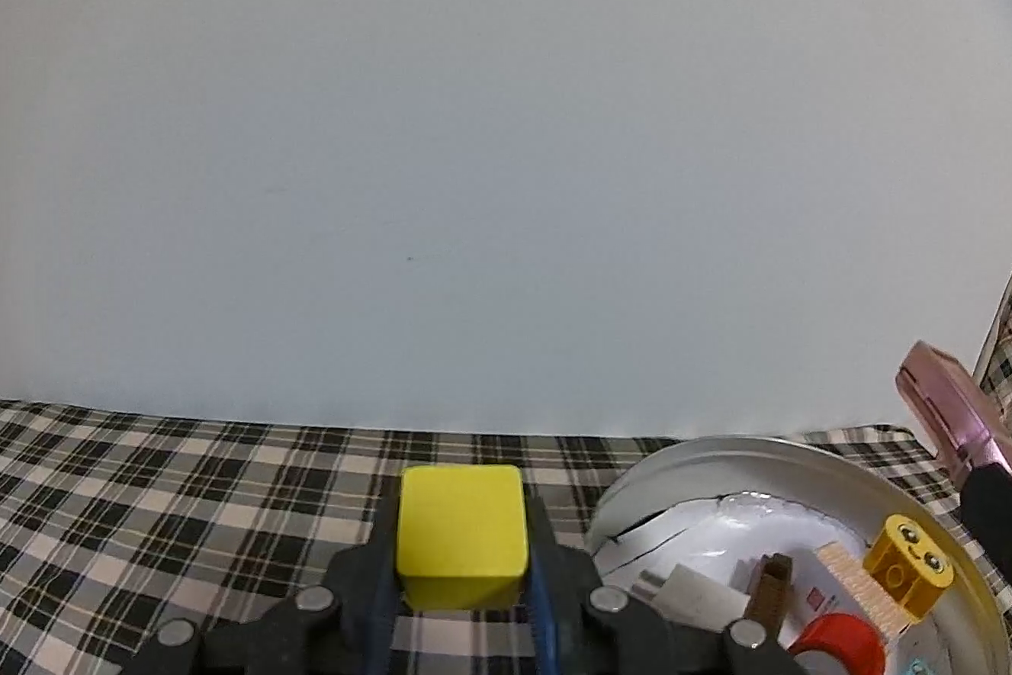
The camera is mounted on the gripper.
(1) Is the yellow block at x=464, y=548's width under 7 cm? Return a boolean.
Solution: true
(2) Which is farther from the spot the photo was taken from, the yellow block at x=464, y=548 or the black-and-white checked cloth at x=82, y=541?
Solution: black-and-white checked cloth
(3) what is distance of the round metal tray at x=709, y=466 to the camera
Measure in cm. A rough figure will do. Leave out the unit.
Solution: 27
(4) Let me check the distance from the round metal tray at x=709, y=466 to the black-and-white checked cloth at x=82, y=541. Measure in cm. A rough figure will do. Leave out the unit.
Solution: 41
